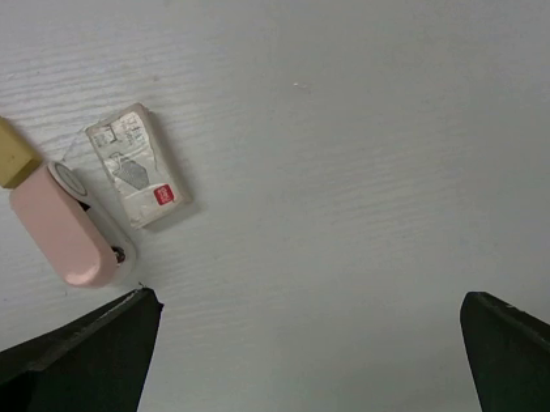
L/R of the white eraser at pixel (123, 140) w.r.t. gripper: left
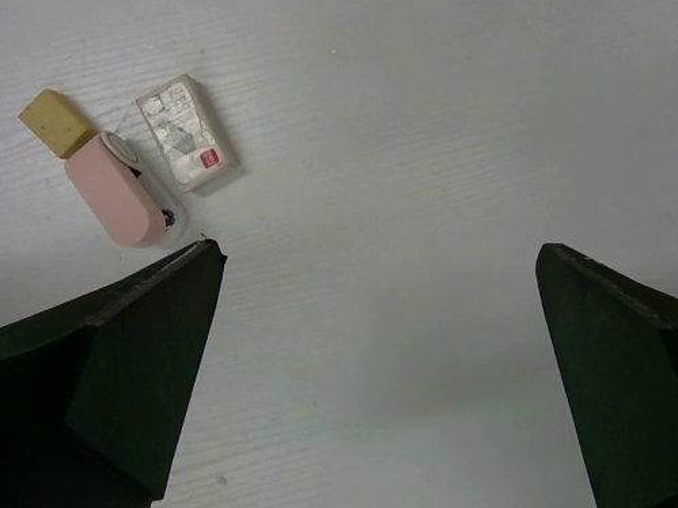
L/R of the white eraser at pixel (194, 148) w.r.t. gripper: left
